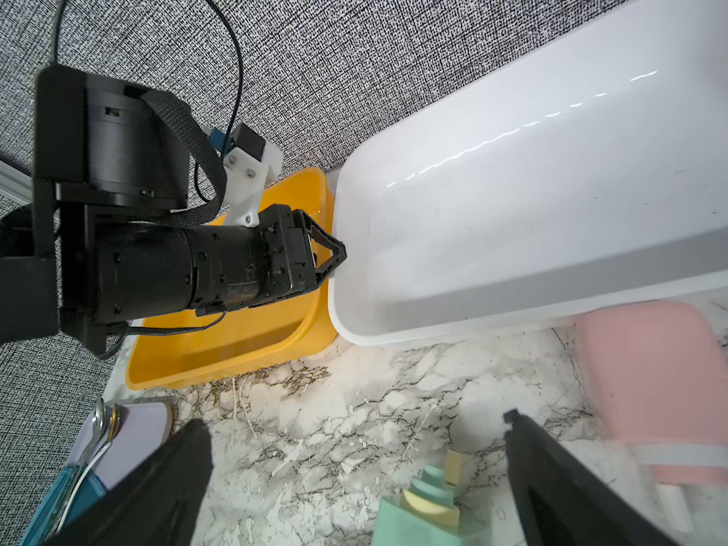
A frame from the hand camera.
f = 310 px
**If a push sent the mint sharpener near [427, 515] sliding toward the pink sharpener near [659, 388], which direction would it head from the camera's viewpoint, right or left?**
right

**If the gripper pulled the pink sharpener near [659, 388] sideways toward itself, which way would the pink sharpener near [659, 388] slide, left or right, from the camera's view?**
left

